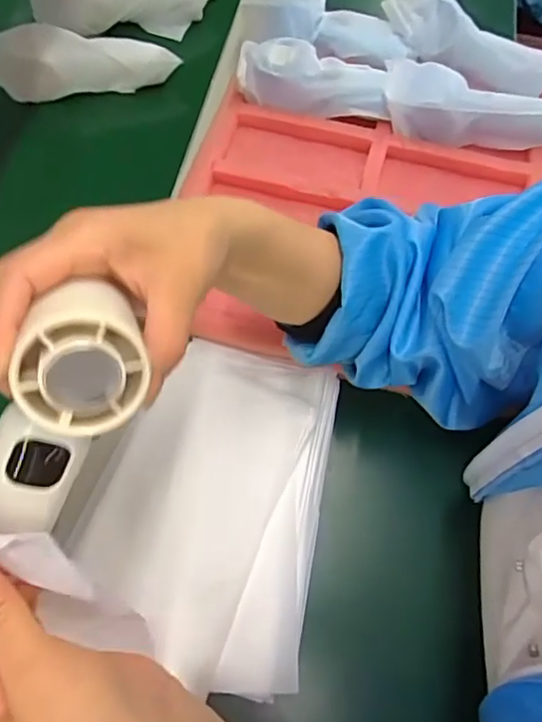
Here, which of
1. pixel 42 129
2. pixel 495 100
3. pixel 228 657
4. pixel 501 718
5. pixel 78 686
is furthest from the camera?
pixel 42 129

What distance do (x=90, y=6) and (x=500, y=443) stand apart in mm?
652

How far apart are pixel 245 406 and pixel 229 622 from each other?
15.2cm

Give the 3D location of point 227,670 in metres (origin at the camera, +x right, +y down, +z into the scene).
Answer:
(-0.027, 0.196, 0.373)

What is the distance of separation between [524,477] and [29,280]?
0.270 metres

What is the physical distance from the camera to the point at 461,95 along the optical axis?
0.551 m

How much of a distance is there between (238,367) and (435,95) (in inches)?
12.99

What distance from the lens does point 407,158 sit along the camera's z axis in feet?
1.917

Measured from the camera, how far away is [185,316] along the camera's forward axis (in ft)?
0.898

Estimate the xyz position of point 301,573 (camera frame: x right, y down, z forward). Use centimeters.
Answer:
(2.1, 14.8, 40.8)

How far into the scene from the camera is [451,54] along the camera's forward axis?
1.949ft

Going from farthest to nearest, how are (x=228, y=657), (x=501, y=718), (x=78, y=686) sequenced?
1. (x=228, y=657)
2. (x=501, y=718)
3. (x=78, y=686)

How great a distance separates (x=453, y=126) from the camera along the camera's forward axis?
1.854 feet

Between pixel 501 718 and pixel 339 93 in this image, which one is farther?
pixel 339 93

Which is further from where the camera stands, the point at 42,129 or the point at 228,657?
the point at 42,129

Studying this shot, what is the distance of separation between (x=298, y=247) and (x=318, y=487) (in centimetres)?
18.3

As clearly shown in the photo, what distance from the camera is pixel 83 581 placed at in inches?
10.54

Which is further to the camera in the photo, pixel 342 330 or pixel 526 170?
pixel 526 170

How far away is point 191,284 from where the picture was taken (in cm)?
27.4

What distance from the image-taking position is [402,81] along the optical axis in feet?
1.881

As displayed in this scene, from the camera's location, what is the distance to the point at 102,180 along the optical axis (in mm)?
717

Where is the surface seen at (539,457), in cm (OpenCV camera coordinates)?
(14.2, 5.1, 30.4)

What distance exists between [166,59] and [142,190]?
0.164 meters
